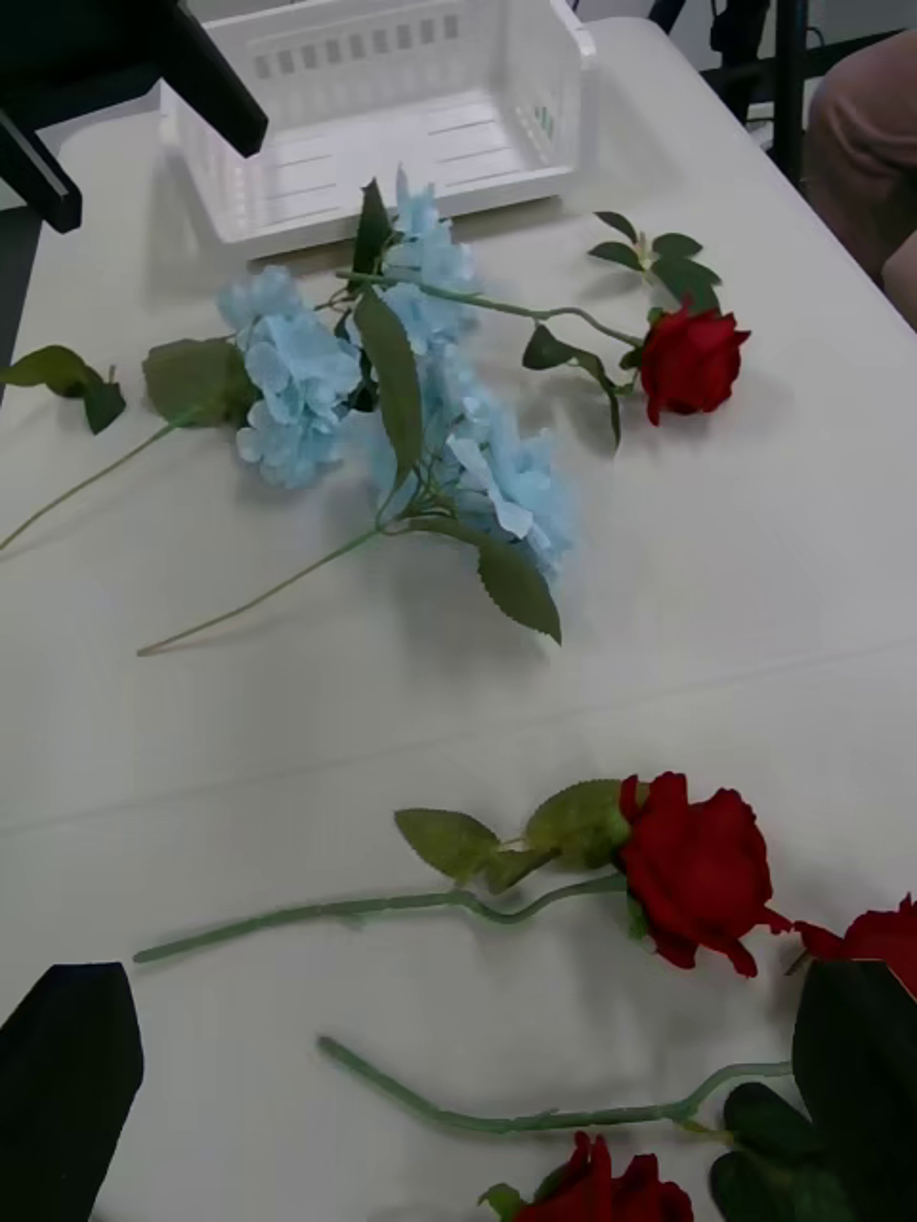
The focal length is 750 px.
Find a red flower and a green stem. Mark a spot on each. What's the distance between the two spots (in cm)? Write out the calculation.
Red flower: pixel (711, 871), depth: about 30.8 cm
Green stem: pixel (610, 884), depth: about 37.5 cm
Difference in the image plane: about 4.0 cm
Depth difference = 37.5 - 30.8 = 6.7 cm
Straight-line distance = sqrt(difference in the image plane^2 + depth difference^2) = sqrt(4.0^2 + 6.7^2) = 7.8 cm
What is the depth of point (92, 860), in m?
0.411
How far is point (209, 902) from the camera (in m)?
0.392
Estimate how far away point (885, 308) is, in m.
0.584
